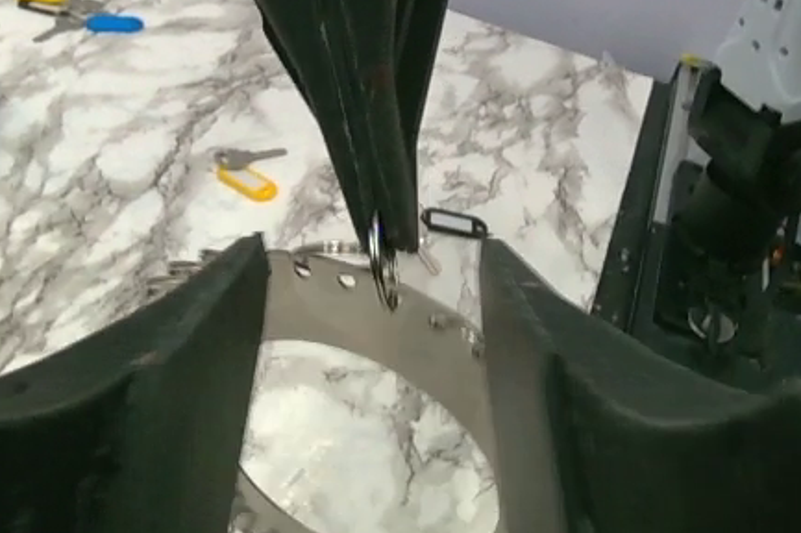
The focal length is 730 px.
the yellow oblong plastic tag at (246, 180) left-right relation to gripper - Left.
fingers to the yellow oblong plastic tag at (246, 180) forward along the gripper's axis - 24.2cm.
